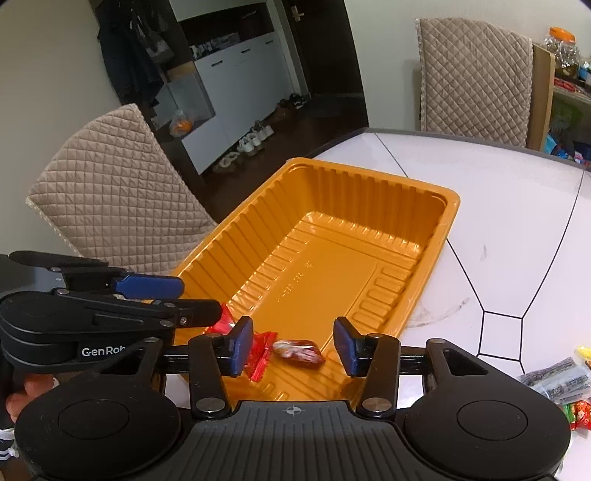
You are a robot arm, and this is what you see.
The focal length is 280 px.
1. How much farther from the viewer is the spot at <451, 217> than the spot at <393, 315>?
about 4.7 cm
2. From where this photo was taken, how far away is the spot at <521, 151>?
about 36.9 cm
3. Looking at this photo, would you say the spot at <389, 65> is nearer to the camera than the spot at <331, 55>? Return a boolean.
true
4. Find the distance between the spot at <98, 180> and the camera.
about 65.5 cm
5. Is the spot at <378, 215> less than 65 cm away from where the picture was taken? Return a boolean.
true
